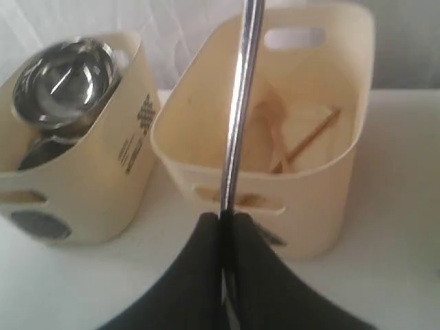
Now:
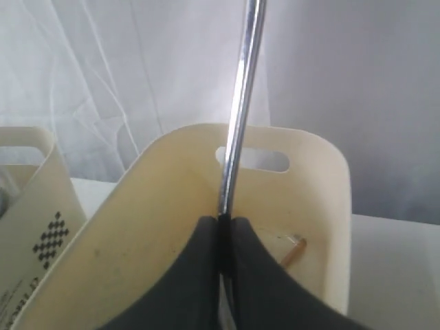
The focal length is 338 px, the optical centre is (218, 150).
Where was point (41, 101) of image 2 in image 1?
[111, 27]
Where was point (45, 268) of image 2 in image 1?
[144, 133]
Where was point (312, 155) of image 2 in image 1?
[343, 23]
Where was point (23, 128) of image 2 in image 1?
[112, 36]
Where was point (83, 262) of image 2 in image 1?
[182, 105]
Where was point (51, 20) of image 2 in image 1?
out of view
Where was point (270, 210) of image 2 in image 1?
[310, 86]
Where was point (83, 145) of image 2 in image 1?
hidden
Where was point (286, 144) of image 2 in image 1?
[322, 19]
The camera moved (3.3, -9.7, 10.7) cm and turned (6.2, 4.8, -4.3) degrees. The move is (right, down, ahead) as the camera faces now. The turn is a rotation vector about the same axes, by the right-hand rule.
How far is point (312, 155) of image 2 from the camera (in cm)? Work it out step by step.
Match in image 1: (343, 23)
Lens distortion: small
Without the rotation = (343, 23) rotated by (-6.2, -4.8, 4.3) degrees = (316, 74)
Parallax in y = 74 - 155 = -81 px
Pixels from centre = 74 - 150 = -76 px
Depth = (focal length * move down - pixels from centre * move ahead) / parallax = (338 * (-9.7) - (-76) * 10.7) / (-81) = (-3278.6 - (-813.2)) / (-81) = -2465.4 / (-81) = 30.4 cm
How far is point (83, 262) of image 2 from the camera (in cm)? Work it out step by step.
Match in image 1: (182, 105)
Lens distortion: small
Without the rotation = (182, 105) rotated by (-6.2, -4.8, 4.3) degrees = (156, 138)
Parallax in y = 138 - 262 = -124 px
Pixels from centre = 138 - 150 = -12 px
Depth = (focal length * move down - pixels from centre * move ahead) / parallax = (338 * (-9.7) - (-12) * 10.7) / (-124) = (-3278.6 - (-128.4)) / (-124) = -3150.2 / (-124) = 25.4 cm
